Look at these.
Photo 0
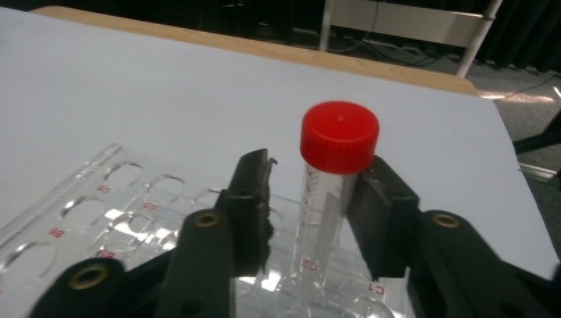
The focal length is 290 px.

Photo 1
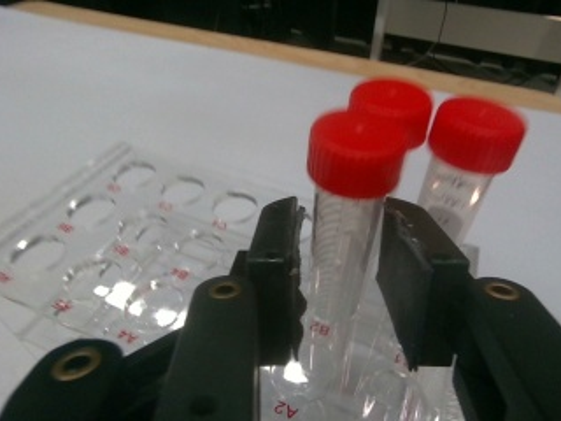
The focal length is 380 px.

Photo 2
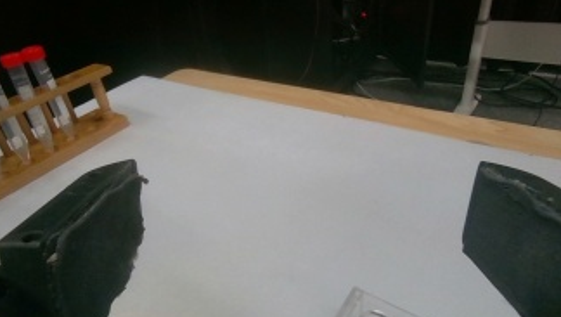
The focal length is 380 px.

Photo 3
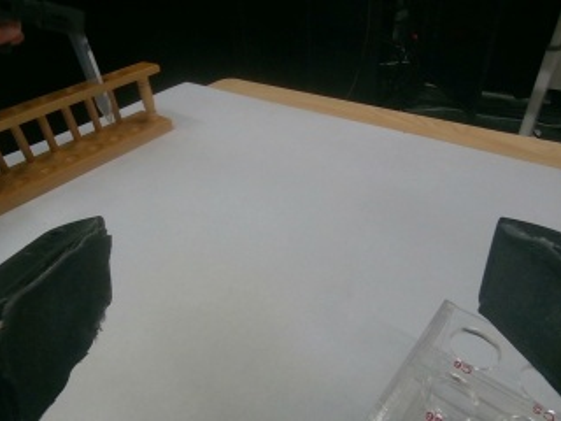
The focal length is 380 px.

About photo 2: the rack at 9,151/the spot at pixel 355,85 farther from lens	The spot at pixel 355,85
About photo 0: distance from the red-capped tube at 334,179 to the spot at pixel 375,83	0.316 meters
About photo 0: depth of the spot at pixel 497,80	1.681 meters
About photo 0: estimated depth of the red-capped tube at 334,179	0.069 meters
